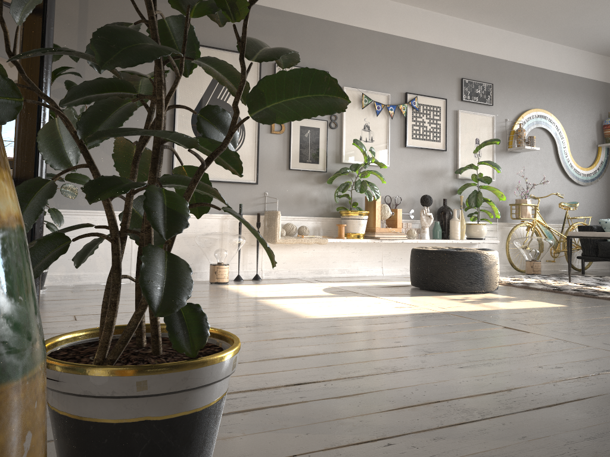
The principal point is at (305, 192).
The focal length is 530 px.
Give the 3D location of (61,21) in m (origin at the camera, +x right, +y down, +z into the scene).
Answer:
(-1.98, -1.39, 4.27)

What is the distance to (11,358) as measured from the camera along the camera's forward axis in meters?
0.31

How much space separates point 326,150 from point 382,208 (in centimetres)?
81

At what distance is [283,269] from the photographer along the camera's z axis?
506 centimetres

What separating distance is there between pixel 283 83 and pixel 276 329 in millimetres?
1861

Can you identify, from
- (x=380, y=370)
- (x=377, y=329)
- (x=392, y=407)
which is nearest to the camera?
(x=392, y=407)

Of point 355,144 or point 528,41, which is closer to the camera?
point 355,144

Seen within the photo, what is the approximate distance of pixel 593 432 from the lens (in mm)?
1345

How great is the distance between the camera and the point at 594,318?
312 cm

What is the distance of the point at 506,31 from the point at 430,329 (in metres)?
5.12

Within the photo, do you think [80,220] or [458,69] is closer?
[80,220]

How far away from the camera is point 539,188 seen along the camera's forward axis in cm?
673

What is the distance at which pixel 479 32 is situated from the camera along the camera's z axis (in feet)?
20.9

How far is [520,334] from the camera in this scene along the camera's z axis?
2.60 m

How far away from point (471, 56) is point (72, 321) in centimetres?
533

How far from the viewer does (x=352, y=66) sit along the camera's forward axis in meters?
5.53

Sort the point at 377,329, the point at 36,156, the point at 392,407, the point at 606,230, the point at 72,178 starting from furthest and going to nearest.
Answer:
the point at 606,230 → the point at 72,178 → the point at 377,329 → the point at 392,407 → the point at 36,156

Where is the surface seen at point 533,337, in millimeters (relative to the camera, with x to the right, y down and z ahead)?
(1092, 695, 2519)

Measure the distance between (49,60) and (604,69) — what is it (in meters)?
7.91

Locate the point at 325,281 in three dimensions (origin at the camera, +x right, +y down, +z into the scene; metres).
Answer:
(0.19, 0.82, 4.81)

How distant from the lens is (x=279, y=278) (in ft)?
16.4

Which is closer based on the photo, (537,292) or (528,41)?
(537,292)

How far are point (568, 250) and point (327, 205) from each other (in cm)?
233
